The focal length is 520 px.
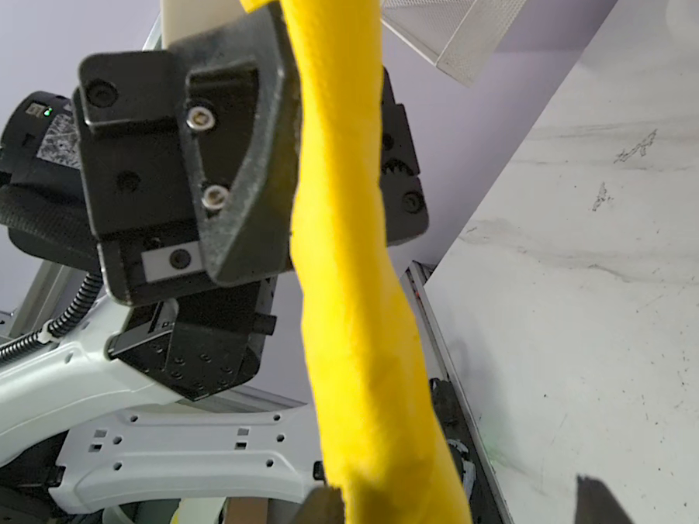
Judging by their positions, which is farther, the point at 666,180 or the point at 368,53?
the point at 666,180

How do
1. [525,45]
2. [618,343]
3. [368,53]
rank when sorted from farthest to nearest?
[525,45] > [618,343] > [368,53]

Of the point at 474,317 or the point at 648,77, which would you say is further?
the point at 474,317

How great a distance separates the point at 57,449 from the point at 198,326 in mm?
231

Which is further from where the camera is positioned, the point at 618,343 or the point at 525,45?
the point at 525,45

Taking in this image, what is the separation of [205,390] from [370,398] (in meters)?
0.246

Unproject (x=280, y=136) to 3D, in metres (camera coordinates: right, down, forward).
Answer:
(-0.013, -0.025, 0.111)

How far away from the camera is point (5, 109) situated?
1.934 ft

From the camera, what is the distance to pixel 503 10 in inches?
17.72

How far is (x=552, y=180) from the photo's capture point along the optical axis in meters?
0.541

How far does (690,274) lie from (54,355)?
1.386 feet

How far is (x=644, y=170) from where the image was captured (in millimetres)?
426

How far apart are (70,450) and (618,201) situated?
480 mm

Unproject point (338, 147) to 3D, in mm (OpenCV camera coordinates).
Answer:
(-1, -18, 89)

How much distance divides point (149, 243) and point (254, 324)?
4.70 inches

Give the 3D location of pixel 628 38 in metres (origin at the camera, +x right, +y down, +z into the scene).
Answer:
(0.302, -0.228, 0.505)

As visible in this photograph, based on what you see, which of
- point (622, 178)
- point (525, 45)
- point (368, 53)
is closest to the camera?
point (368, 53)

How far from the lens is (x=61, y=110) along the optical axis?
0.238 m

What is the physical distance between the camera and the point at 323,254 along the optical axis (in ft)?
0.307

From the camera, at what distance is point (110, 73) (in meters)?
0.161

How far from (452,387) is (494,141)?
0.303m

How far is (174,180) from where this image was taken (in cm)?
17.1

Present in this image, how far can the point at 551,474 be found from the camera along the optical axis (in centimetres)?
41.7
